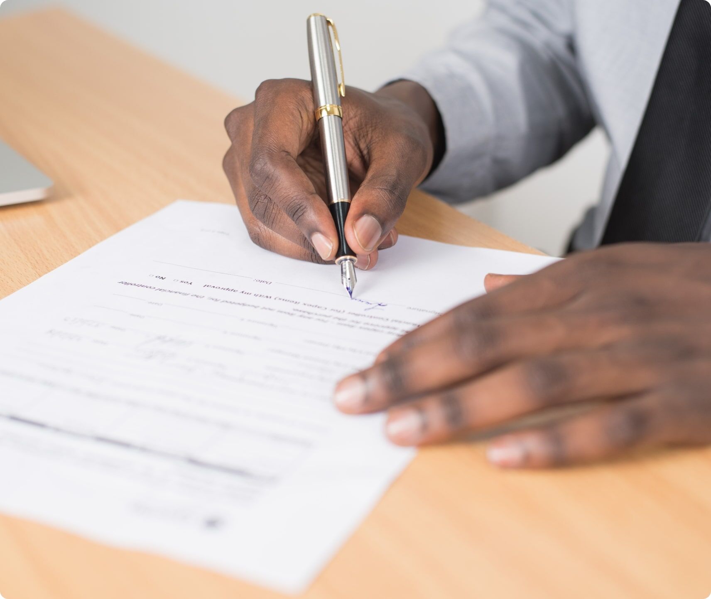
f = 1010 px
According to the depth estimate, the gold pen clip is 525 mm from the camera.
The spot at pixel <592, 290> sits 400 mm from the camera.
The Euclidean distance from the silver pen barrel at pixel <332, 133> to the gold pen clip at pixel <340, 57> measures 58 mm.
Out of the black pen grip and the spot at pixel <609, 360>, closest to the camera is the spot at pixel <609, 360>.
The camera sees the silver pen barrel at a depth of 490 mm.
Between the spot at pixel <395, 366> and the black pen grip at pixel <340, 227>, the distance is 105 mm.
